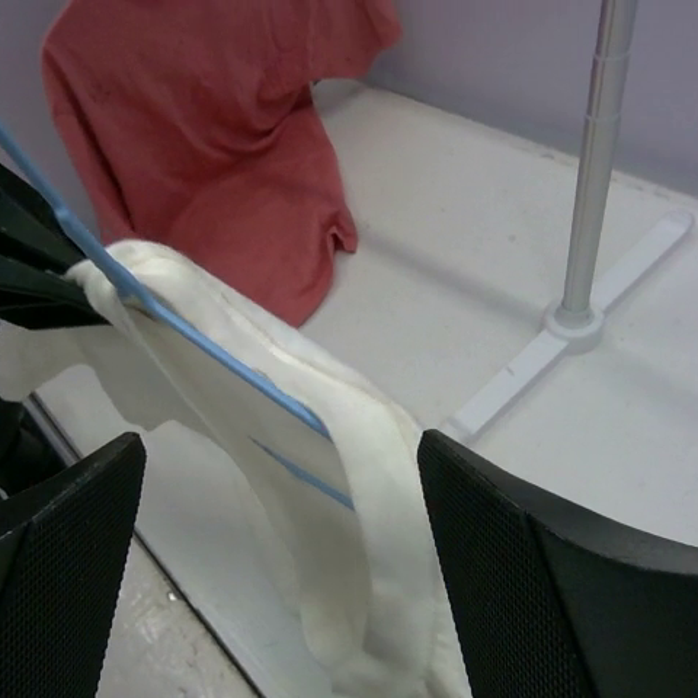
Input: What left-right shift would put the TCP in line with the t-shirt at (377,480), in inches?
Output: right by 1.1
